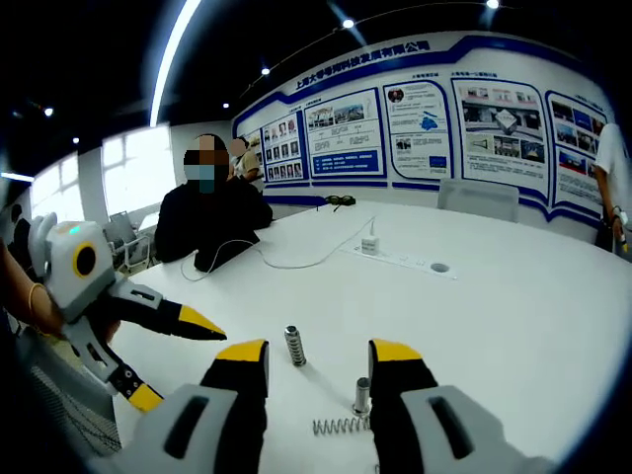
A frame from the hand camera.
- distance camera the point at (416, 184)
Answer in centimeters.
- I'd estimate 193.9 centimeters.
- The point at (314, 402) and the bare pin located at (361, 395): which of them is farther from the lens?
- That's the point at (314, 402).
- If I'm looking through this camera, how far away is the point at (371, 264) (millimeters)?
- That's 439 millimeters.
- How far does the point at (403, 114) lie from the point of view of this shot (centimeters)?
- Somewhere near 170.5 centimeters.
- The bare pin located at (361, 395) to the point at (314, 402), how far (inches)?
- Looks like 2.5 inches.
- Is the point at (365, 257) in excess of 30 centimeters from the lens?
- Yes.
